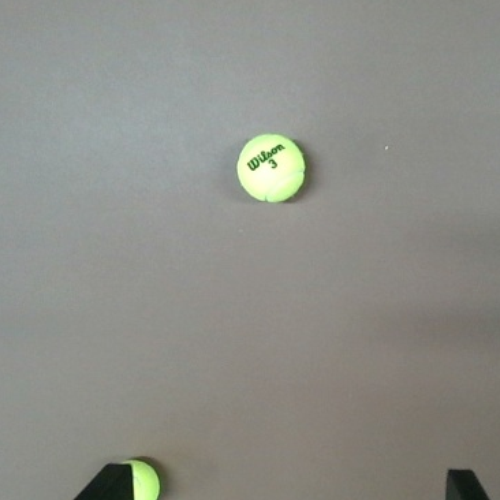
The estimated width of the tennis ball near (272, 161) is 7 cm.
The picture puts the tennis ball near (272, 161) at a depth of 52 cm.
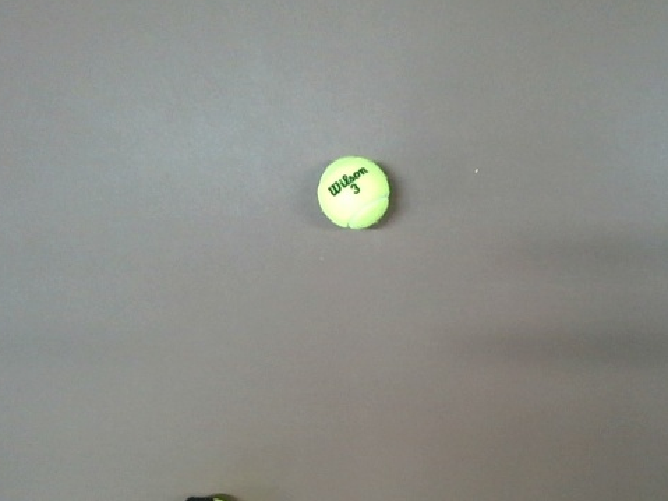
The picture puts the tennis ball near (354, 189) at a depth of 50 cm.
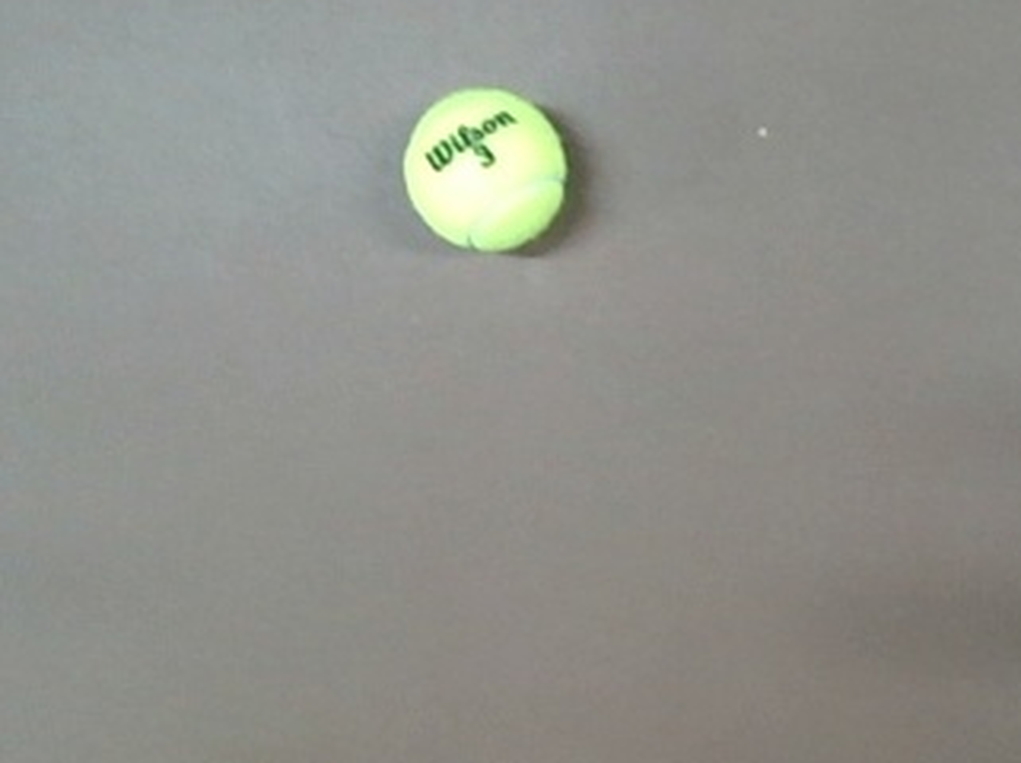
The picture puts the tennis ball near (488, 170) at a depth of 51 cm.
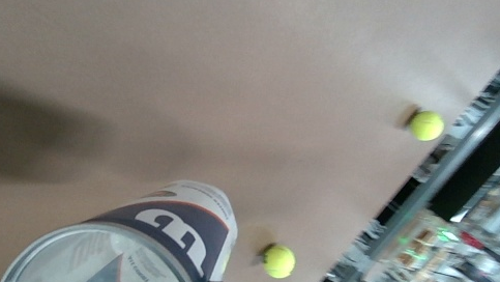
The picture puts the can at a depth of 19 cm.
